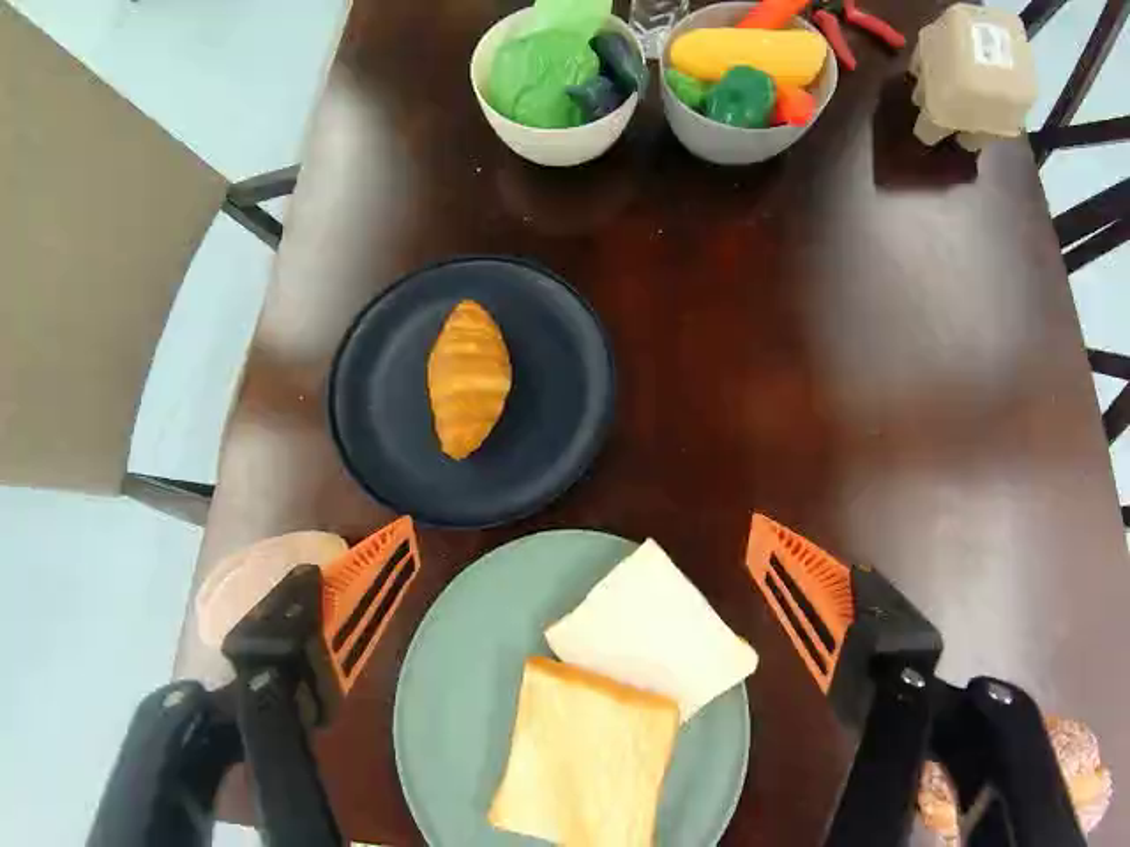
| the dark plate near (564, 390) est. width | 25.4 centimeters |
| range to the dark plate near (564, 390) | 38.1 centimeters |
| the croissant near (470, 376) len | 13.6 centimeters |
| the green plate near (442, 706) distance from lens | 31.8 centimeters |
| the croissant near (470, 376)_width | 6.7 centimeters |
